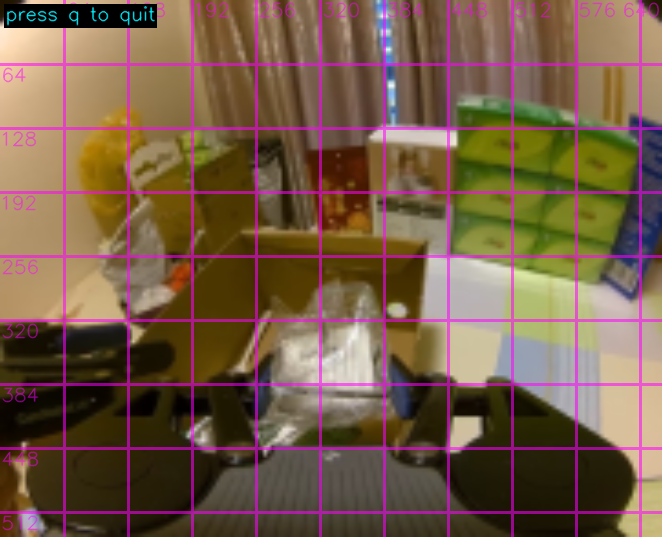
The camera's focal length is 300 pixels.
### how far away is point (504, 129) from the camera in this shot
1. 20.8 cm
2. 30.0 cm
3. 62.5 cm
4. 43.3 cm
2

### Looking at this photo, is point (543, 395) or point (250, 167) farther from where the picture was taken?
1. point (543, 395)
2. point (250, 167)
2

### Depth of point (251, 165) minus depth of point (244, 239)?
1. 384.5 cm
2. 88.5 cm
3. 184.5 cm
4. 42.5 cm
2

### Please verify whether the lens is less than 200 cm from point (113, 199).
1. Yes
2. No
1

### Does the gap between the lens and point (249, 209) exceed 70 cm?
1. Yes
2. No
1

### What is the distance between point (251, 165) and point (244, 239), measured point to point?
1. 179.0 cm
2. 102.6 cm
2

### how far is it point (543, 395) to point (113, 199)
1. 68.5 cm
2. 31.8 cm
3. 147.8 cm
3

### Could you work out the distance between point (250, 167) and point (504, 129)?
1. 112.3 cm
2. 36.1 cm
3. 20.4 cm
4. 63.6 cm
1

